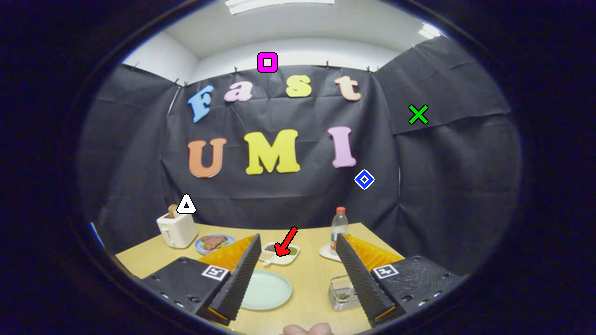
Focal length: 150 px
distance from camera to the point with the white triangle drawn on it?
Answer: 84.0cm
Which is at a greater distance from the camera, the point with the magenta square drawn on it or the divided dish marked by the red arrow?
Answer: the point with the magenta square drawn on it
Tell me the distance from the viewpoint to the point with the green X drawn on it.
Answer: 66.8cm
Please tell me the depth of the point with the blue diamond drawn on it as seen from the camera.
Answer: 94.9cm
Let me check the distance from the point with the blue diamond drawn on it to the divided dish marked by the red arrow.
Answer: 74.5cm
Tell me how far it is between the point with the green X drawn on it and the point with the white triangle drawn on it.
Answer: 174.8cm
